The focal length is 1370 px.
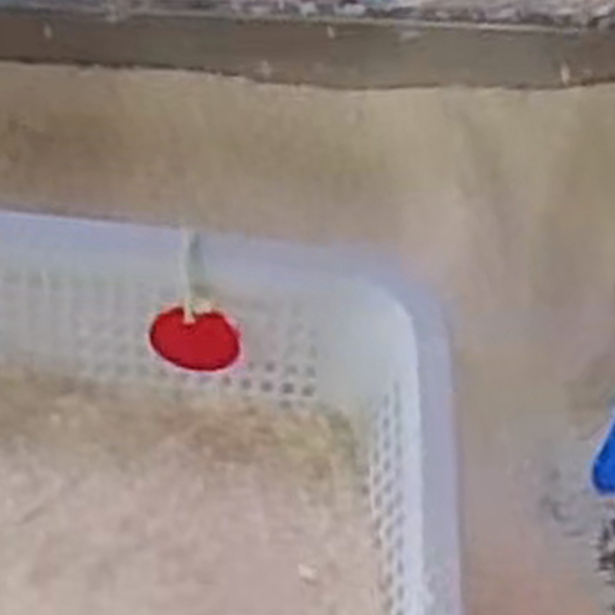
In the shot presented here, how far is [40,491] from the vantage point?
1.588 ft

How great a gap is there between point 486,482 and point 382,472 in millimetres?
80

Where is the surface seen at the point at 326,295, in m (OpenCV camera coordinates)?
(0.007, -0.004, 0.492)

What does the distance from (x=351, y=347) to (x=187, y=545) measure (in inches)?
3.69

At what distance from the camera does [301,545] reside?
47.6 centimetres

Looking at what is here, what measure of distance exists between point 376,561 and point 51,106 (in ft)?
0.847

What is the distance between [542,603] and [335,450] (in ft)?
0.315

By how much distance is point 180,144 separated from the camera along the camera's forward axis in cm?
60.3

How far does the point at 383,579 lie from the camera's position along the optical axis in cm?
46.4

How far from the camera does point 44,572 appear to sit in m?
0.453

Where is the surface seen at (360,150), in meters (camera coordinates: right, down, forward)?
(0.024, -0.070, 0.605)

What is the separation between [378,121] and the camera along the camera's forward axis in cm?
61.0

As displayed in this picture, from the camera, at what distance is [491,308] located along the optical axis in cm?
58.5

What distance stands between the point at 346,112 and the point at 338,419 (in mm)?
152

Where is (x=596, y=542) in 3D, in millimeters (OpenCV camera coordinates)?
(111, 89, 548)

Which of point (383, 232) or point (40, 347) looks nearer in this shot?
point (40, 347)

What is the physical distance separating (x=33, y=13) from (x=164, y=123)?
76mm

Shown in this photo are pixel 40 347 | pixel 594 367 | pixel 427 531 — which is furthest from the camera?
pixel 594 367

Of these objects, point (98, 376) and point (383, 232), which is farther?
point (383, 232)

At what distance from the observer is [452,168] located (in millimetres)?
600

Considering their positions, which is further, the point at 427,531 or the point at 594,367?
the point at 594,367

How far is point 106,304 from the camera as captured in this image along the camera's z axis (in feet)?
1.643

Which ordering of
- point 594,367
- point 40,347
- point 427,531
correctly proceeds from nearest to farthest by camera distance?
point 427,531 → point 40,347 → point 594,367
